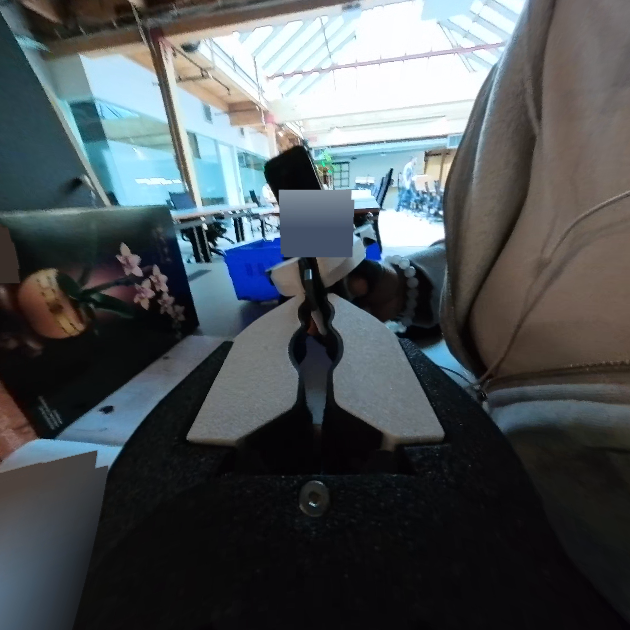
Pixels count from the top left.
What depth would a depth sensor at the camera report for the blue bin seen at (252, 269)?
(a) 15.2 cm
(b) 48.5 cm
(c) 33.0 cm
(d) 22.4 cm
Answer:
(b)
I need to know which of the point at (208, 214) and the point at (616, 558) is farther from the camera.
(a) the point at (208, 214)
(b) the point at (616, 558)
Answer:
(a)
Is the point at (419, 62) more distant from the camera than 870 cm?
(a) No
(b) Yes
Answer:
(a)
